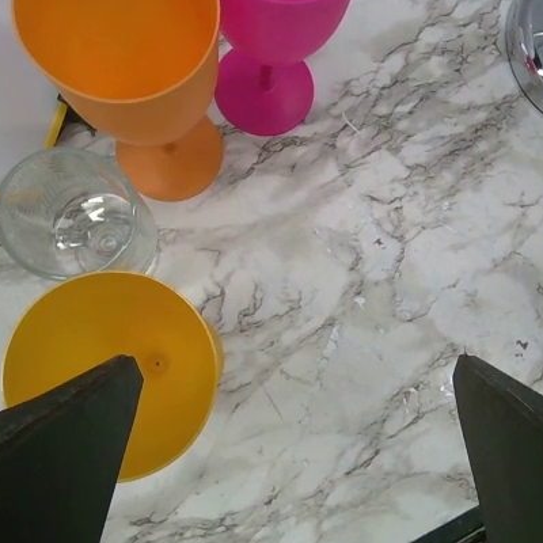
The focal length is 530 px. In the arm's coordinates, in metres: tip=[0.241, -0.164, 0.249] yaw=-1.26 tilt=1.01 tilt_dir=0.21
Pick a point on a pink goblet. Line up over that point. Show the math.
Pink goblet: at (281, 14)
Where the gripper would land: (259, 367)
Gap right in the picture ≈ 0.000 m
Gap up in the picture ≈ 0.161 m
Picture right, in the arm's axes = (cos(yaw), sin(yaw)) = (cos(-1.26), sin(-1.26)) = (0.306, -0.952)
Picture up, in the arm's axes = (-sin(yaw), cos(yaw)) = (0.952, 0.306)
Move = gap right · picture right + gap up · picture up = 0.000 · (0.306, -0.952) + 0.161 · (0.952, 0.306) = (0.153, 0.049) m
New position = tip + move = (0.241, -0.164) + (0.153, 0.049) = (0.394, -0.115) m
Distance to move = √(0.153² + 0.049²) = 0.161 m
Lined up before moving (within 0.02 m)? 0.161 ≥ 0.02, so no
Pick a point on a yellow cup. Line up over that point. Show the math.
Yellow cup: at (97, 316)
Where the gripper would land: (259, 367)
Gap right in the picture ≈ -0.078 m
Gap up in the picture ≈ 0.022 m
Picture right, in the arm's axes = (cos(yaw), sin(yaw)) = (cos(-1.26), sin(-1.26)) = (0.306, -0.952)
Picture up, in the arm's axes = (-sin(yaw), cos(yaw)) = (0.952, 0.306)
Move = gap right · picture right + gap up · picture up = -0.078 · (0.306, -0.952) + 0.022 · (0.952, 0.306) = (-0.003, 0.081) m
New position = tip + move = (0.241, -0.164) + (-0.003, 0.081) = (0.238, -0.083) m
Distance to move = √((-0.003)² + 0.081²) = 0.081 m
Lined up before moving (within 0.02 m)? 0.081 ≥ 0.02, so no
